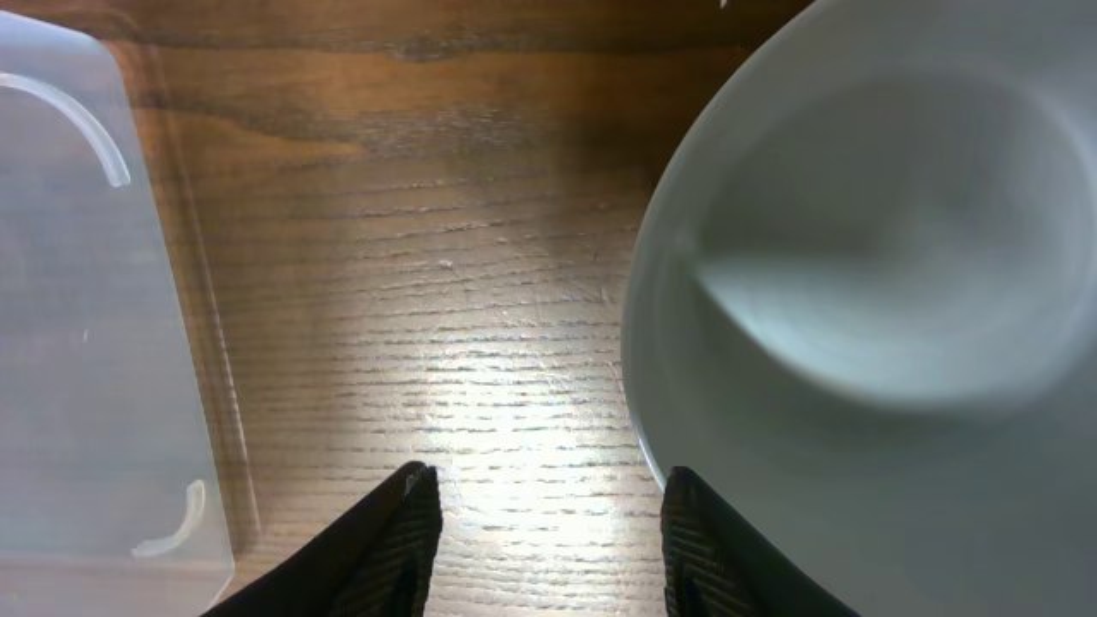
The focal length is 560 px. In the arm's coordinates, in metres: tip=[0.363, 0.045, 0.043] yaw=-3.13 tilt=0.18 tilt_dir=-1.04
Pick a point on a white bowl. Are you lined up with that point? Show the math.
White bowl: pixel (875, 257)
Where the gripper would land: (562, 381)
Error right in the picture ~ 0.072 m
Error up in the picture ~ 0.035 m
Picture right, in the arm's axes = (cos(yaw), sin(yaw)) = (cos(-3.13), sin(-3.13)) = (-1.000, -0.012)
Picture up, in the arm's axes = (-sin(yaw), cos(yaw)) = (0.012, -1.000)
Move = error right * picture right + error up * picture up = 0.072 * (-1.000, -0.012) + 0.035 * (0.012, -1.000) = (-0.072, -0.036) m
Goal = tip + move = (0.363, 0.045) + (-0.072, -0.036) = (0.291, 0.009) m
Distance to move = sqrt((-0.072)**2 + (-0.036)**2) = 0.080 m
Lined up (within 0.02 m)? 0.080 >= 0.02, so no
